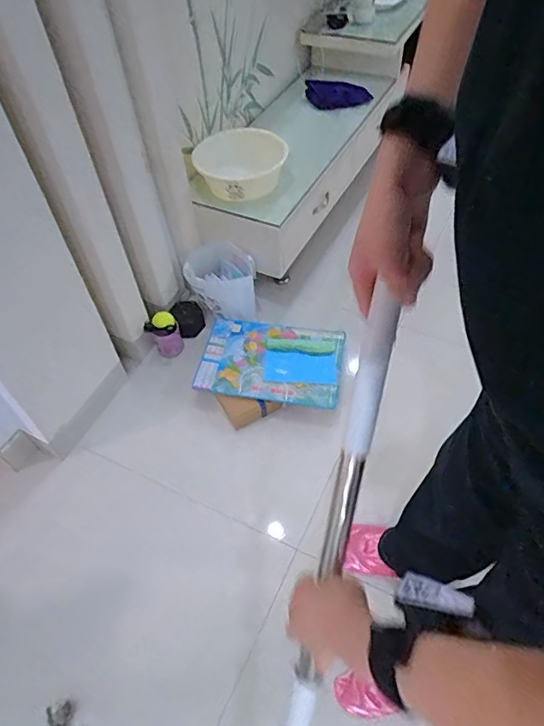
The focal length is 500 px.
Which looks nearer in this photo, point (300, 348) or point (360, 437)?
point (360, 437)

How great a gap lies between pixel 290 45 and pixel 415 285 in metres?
1.89

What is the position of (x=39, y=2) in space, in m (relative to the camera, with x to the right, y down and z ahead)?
(-0.438, -0.678, 0.944)

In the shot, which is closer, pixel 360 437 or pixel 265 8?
pixel 360 437

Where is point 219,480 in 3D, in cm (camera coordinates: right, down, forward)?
(-14.5, 32.4, 137.9)

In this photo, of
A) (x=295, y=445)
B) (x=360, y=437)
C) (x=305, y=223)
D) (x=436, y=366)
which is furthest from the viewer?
(x=305, y=223)

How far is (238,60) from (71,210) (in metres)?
0.91

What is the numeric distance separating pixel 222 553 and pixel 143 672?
0.991 feet

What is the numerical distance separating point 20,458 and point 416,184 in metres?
1.29

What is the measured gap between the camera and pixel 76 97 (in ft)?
3.67

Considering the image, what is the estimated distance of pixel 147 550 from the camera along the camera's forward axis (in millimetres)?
1269

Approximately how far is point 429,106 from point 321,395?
3.420 feet

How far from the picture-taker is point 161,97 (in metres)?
1.40

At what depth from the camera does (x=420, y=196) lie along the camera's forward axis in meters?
0.42

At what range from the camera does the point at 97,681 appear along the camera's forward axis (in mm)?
1065

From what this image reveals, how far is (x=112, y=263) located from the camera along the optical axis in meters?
1.40

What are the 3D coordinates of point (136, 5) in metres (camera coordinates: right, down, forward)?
(-0.324, -0.854, 1.197)

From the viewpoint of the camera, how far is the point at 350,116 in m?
2.25

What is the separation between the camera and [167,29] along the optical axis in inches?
53.18

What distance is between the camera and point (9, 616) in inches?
44.21

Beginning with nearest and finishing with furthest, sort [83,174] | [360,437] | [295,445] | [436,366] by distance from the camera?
[360,437] → [436,366] → [83,174] → [295,445]

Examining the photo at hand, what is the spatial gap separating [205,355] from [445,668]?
4.025 ft

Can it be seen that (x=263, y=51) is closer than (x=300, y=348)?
No
